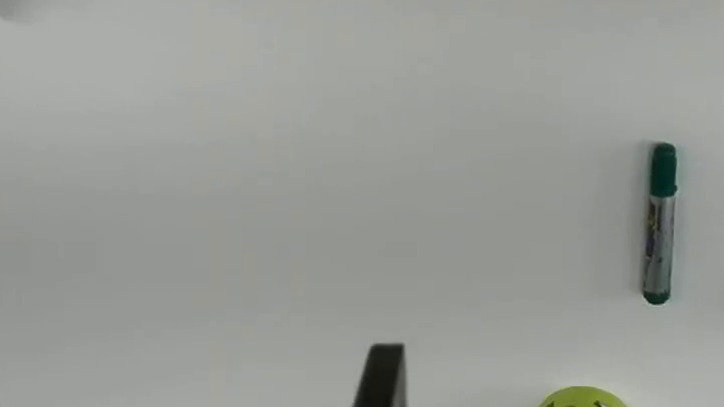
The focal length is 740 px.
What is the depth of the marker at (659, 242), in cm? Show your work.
True size ≈ 11.9 cm
Edges: (655, 304), (666, 143)
Size in the image = √((666 − 655)² + (304 − 143)²) = 161 px
Distance from the camera = focal length × true size / size in the image = 740 × 11.9 / 161 = 54.7 cm
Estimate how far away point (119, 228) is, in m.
0.613
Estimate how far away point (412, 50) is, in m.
0.498
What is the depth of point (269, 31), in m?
0.509
